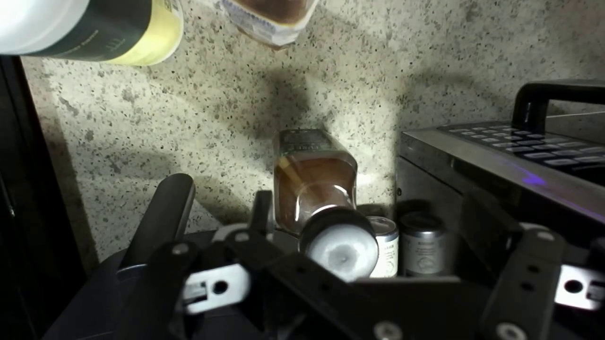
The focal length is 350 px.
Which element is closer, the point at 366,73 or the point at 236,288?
the point at 236,288

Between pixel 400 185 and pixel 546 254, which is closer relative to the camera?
pixel 546 254

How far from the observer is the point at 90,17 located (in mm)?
166

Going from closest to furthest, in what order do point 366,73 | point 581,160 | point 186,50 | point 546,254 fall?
point 546,254
point 581,160
point 186,50
point 366,73

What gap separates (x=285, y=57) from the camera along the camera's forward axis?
13.74 inches

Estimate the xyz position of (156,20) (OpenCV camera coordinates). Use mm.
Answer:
(-106, -108, 247)

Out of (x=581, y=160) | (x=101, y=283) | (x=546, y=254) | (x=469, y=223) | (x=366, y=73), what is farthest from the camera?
(x=366, y=73)

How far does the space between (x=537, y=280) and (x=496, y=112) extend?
0.354 meters

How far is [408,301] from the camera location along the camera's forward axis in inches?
3.52

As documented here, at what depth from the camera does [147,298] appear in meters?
0.088

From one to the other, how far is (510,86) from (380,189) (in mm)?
183

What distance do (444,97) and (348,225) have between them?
0.269 meters

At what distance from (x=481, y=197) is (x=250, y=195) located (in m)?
0.271

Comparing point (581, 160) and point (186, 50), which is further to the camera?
point (186, 50)

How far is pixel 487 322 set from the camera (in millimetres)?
73

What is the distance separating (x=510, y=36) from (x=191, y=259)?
406 mm

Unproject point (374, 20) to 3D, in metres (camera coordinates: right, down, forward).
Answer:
(0.070, -0.152, 0.349)

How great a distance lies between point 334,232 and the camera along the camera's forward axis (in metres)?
0.170

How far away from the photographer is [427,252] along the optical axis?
0.371 m

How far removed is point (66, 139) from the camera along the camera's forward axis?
34.5 centimetres

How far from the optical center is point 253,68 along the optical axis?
1.142ft

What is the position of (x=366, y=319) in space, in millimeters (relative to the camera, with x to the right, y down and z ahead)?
(13, 31, 73)

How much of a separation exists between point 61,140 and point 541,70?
0.513 metres
